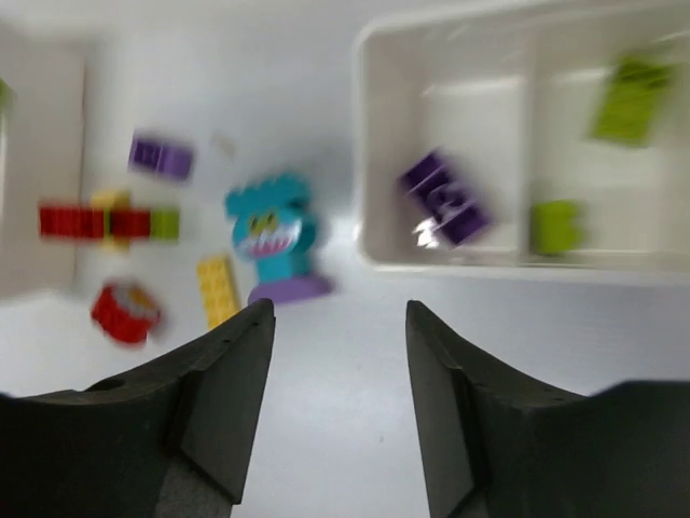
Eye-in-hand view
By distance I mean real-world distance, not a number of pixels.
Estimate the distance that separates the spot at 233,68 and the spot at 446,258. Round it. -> Roughly 25 centimetres
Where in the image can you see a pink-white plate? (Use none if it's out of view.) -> none
